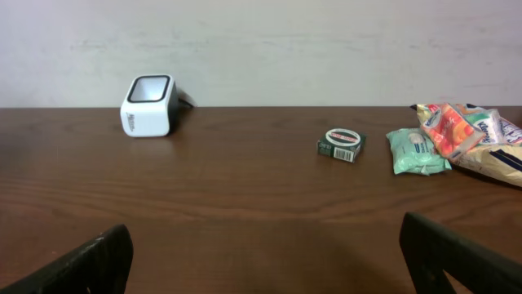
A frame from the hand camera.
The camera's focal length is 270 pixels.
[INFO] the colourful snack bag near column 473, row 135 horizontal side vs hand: right
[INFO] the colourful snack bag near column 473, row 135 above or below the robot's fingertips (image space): above
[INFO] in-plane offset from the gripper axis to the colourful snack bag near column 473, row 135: right: 11.1 inches / down: 2.3 inches
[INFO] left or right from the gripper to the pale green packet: right
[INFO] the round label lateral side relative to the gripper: right
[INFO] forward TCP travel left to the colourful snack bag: 9.9 inches
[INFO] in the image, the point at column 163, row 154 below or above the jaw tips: above
